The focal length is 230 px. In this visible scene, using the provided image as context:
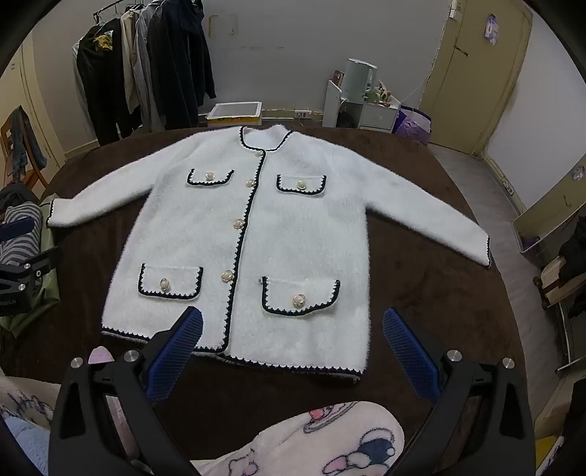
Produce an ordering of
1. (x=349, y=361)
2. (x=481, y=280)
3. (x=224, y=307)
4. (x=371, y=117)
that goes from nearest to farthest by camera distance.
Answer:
(x=349, y=361) < (x=224, y=307) < (x=481, y=280) < (x=371, y=117)

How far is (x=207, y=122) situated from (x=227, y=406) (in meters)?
1.34

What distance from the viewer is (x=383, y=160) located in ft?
1.87

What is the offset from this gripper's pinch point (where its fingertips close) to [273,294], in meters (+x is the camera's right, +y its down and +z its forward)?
(-0.032, 0.043, 0.224)

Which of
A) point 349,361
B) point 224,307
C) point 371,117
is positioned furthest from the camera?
point 371,117

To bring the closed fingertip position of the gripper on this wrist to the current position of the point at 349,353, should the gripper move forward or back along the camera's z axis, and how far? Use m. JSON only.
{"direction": "forward", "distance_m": 0.162}

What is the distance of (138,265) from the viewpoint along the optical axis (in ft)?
1.15

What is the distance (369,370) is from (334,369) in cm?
7.2

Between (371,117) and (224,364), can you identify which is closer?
(224,364)

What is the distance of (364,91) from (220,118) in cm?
84.8

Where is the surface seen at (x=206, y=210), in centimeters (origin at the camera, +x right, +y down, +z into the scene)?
(-17.4, -6.7, 43.0)

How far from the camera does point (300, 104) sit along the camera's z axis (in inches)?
53.17

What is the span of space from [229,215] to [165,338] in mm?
369

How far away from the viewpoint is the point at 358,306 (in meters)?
0.34

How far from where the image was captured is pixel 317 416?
0.654ft

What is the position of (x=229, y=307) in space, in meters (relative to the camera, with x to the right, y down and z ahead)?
(-0.098, 0.098, 0.331)

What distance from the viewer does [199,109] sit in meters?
1.24

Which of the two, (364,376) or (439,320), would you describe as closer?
(364,376)

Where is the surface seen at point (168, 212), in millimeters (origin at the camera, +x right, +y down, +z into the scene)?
(-259, -65, 420)

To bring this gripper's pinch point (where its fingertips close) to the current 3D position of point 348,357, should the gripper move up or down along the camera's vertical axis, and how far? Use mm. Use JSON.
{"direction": "down", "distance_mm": 125}

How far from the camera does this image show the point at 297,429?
18.3 centimetres

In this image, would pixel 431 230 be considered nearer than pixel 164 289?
No

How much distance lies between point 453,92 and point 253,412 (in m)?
2.21

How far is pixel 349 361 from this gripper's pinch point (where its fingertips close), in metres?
0.22

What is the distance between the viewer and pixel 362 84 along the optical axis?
101.0cm

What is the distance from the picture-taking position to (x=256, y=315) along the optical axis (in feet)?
1.09

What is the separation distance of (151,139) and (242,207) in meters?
0.45
